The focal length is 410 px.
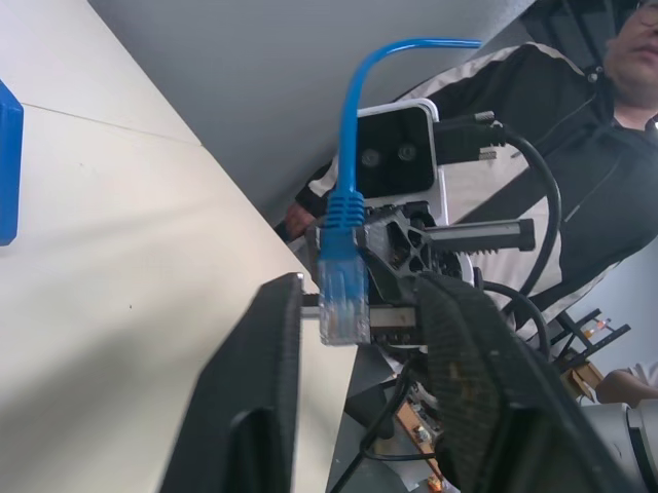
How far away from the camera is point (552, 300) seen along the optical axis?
88.0cm

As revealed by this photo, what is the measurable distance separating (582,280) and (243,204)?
73.4cm

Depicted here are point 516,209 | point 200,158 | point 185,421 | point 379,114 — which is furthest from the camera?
point 516,209

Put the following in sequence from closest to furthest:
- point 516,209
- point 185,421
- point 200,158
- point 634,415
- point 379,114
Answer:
point 185,421
point 379,114
point 634,415
point 200,158
point 516,209

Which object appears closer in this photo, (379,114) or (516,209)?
(379,114)

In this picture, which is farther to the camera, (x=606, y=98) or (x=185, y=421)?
(x=606, y=98)

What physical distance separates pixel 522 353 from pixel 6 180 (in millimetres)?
244

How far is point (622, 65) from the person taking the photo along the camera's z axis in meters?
0.807

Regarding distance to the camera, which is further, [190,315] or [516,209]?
[516,209]

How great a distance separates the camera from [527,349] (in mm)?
74

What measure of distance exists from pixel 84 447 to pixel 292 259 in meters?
0.526

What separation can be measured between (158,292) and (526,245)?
264mm

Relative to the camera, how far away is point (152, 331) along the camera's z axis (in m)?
0.283

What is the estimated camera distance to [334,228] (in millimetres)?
112

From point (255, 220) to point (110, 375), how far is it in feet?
1.423

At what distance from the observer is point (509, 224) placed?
171 millimetres

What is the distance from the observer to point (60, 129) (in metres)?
0.346

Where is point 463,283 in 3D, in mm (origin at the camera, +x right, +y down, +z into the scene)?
(31, 8, 94)

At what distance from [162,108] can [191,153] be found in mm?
88

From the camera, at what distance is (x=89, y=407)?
0.683ft

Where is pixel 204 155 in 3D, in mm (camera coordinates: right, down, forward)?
(-192, -143, 625)

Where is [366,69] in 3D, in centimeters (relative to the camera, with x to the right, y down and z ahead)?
(1.5, -7.2, 16.1)

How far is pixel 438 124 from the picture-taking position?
198 millimetres
